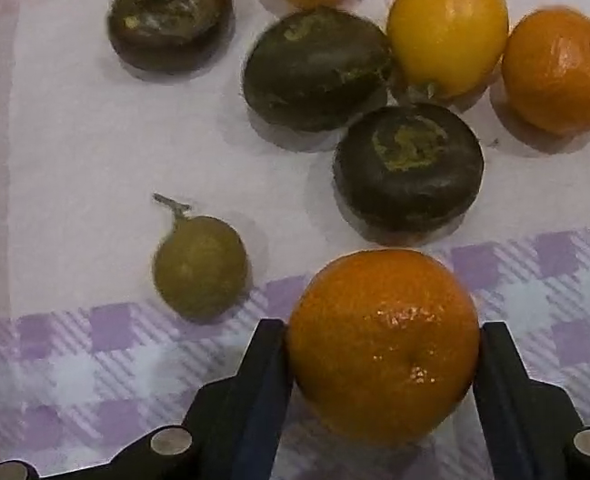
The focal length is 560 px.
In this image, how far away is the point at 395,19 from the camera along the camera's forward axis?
144 mm

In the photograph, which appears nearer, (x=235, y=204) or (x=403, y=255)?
(x=403, y=255)

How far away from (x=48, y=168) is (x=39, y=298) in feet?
0.134

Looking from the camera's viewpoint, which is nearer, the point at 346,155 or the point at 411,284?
the point at 411,284

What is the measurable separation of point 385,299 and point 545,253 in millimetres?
69

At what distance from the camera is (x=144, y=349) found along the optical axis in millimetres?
148

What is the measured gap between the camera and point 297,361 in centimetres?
11.3

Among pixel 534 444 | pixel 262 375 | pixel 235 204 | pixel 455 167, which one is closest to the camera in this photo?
pixel 534 444

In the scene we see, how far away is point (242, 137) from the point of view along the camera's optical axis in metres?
0.163

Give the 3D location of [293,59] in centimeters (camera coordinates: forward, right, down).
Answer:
(13.9, -0.1, -4.6)

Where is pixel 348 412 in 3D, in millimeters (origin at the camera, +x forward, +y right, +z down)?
(108, 10, 35)

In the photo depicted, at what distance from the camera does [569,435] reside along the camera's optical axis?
7.7cm

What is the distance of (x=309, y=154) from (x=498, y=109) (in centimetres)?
6.0

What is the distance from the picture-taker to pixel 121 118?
0.550ft

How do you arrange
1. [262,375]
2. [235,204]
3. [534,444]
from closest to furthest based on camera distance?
[534,444], [262,375], [235,204]

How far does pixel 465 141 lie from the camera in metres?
0.137

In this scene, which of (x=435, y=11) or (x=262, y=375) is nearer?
(x=262, y=375)

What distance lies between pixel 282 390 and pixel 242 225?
5.9 cm

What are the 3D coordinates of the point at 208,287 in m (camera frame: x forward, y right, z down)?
(0.134, -0.021, 0.012)

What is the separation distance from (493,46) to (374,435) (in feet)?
0.345

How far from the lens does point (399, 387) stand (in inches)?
4.04

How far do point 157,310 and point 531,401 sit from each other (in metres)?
0.101

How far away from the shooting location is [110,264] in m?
0.155
